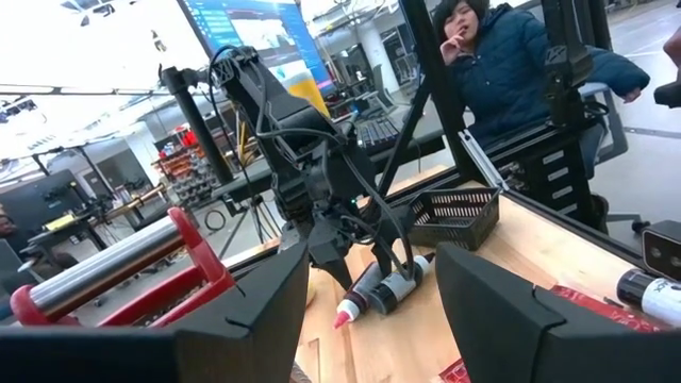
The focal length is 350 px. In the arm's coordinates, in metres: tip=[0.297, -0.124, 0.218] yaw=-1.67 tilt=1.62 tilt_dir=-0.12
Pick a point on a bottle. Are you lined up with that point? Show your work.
Bottle: at (396, 287)
Going straight down, the gripper lands: below the picture
Error right in the picture ≈ -0.024 m
Error up in the picture ≈ 0.296 m
Picture right, in the arm's axes = (cos(yaw), sin(yaw)) = (cos(-1.67), sin(-1.67)) = (-0.099, -0.995)
Picture up, in the arm's axes = (-sin(yaw), cos(yaw)) = (0.995, -0.099)
Move = error right · picture right + error up · picture up = -0.024 · (-0.099, -0.995) + 0.296 · (0.995, -0.099) = (0.297, -0.005) m
Goal = tip + move = (0.297, -0.124) + (0.297, -0.005) = (0.594, -0.129) m
Distance to move = √(0.297² + (-0.005)²) = 0.297 m
Lined up (within 0.02 m)? 0.297 ≥ 0.02, so no
